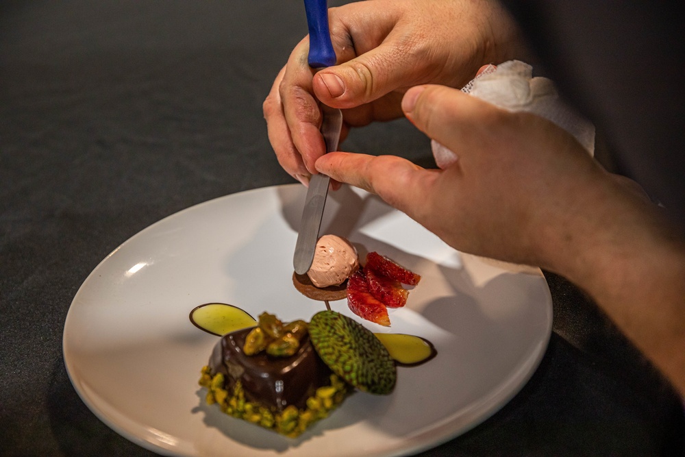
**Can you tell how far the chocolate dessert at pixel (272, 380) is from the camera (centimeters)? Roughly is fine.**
Roughly 48 centimeters

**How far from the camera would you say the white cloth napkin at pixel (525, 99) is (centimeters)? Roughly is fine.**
Roughly 50 centimeters

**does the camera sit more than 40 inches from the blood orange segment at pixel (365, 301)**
No

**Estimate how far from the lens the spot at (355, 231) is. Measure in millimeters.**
Roughly 654 millimeters

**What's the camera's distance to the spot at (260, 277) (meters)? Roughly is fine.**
Roughly 0.61 meters

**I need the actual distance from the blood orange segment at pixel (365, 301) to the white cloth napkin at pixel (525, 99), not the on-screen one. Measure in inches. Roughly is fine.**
Roughly 7 inches

